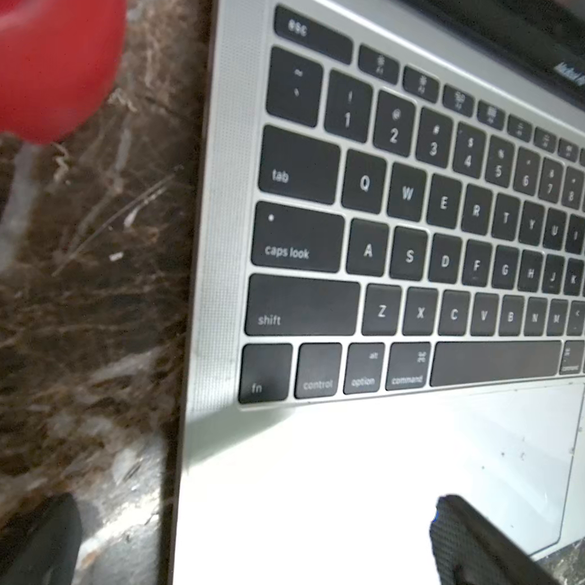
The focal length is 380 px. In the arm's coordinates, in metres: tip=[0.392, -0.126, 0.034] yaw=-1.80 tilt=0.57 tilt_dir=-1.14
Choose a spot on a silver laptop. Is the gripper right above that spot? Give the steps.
Silver laptop: pixel (441, 198)
Going straight down, the gripper lands at: (224, 474)
Offset right in the image ≈ 0.081 m
Offset up in the image ≈ 0.079 m
Image right, in the arm's axes = (cos(yaw), sin(yaw)) = (cos(-1.80), sin(-1.80)) = (-0.227, -0.974)
Image up, in the arm's axes = (-sin(yaw), cos(yaw)) = (0.974, -0.227)
Move = offset right · image right + offset up · image up = 0.081 · (-0.227, -0.974) + 0.079 · (0.974, -0.227) = (0.059, -0.097) m
New position = tip + move = (0.392, -0.126) + (0.059, -0.097) = (0.451, -0.223) m
Distance to move = √(0.059² + (-0.097)²) = 0.114 m
Lined up (within 0.02 m)? 0.114 ≥ 0.02, so no
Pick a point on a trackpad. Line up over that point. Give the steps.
Trackpad: pixel (486, 448)
Going straight down, the gripper lands at: (224, 474)
Offset right in the image ≈ 0.125 m
Offset up in the image ≈ -0.021 m, ignoring height (the point only appears above the landing spot because of the viewpoint)
Image right, in the arm's axes = (cos(yaw), sin(yaw)) = (cos(-1.80), sin(-1.80)) = (-0.227, -0.974)
Image up, in the arm's axes = (-sin(yaw), cos(yaw)) = (0.974, -0.227)
Move = offset right · image right + offset up · image up = 0.125 · (-0.227, -0.974) + (-0.021) · (0.974, -0.227) = (-0.049, -0.117) m
New position = tip + move = (0.392, -0.126) + (-0.049, -0.117) = (0.343, -0.243) m
Distance to move = √((-0.049)² + (-0.117)²) = 0.127 m
Lined up to begin with (within 0.02 m)? 0.127 ≥ 0.02, so no
